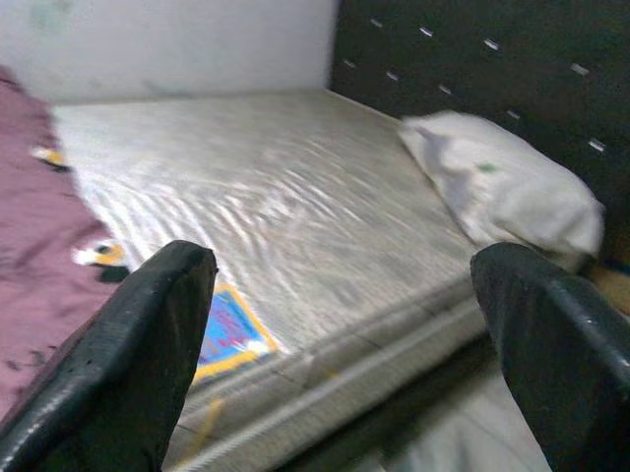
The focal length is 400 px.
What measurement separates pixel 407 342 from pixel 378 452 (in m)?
0.306

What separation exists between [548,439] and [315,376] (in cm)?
53.3

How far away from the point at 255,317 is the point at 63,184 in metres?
0.555

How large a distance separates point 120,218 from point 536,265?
825 mm

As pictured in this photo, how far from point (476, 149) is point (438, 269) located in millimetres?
387

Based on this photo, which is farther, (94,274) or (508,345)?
(94,274)

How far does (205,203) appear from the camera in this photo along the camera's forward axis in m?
0.876

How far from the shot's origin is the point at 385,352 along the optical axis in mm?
650

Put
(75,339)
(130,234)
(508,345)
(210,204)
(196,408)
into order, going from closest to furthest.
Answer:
(75,339) → (508,345) → (196,408) → (130,234) → (210,204)

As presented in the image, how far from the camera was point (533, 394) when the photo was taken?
0.078 meters

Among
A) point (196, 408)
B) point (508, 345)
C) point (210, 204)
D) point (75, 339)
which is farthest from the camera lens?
point (210, 204)

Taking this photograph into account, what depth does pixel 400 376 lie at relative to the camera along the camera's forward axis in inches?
28.10

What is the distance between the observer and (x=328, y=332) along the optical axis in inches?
23.67

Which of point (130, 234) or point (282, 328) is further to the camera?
point (130, 234)

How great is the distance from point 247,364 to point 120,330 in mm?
491

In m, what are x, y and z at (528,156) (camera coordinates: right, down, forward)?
(0.509, -0.184, 0.946)

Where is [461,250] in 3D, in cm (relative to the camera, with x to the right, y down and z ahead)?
(30.4, 3.4, 82.6)

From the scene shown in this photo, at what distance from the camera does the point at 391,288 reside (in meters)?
0.700

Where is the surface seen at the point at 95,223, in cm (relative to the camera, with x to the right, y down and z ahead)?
(-39.7, -1.9, 72.3)

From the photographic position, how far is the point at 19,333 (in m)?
0.470

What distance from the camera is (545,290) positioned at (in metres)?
0.073

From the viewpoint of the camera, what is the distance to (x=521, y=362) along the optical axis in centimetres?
8.2
